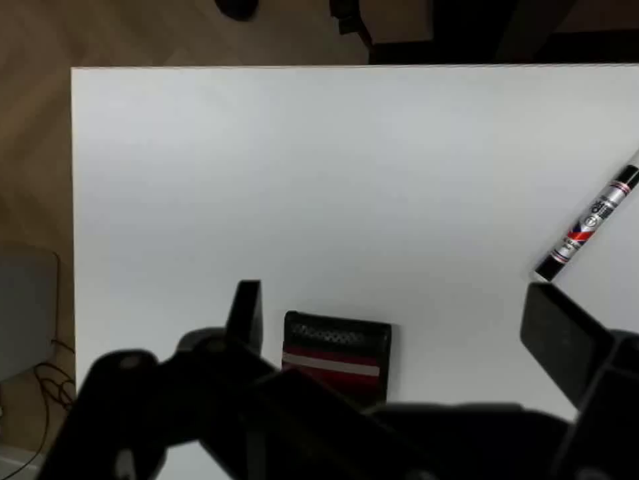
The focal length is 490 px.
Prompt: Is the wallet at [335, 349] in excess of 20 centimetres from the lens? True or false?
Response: True

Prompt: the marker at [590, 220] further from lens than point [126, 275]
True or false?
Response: False

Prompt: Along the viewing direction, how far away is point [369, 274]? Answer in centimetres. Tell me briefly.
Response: Close to 49 centimetres.

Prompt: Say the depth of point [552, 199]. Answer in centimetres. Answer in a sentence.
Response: I'd estimate 44 centimetres.

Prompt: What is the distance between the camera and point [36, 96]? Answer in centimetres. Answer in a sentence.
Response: It's roughly 148 centimetres from the lens.

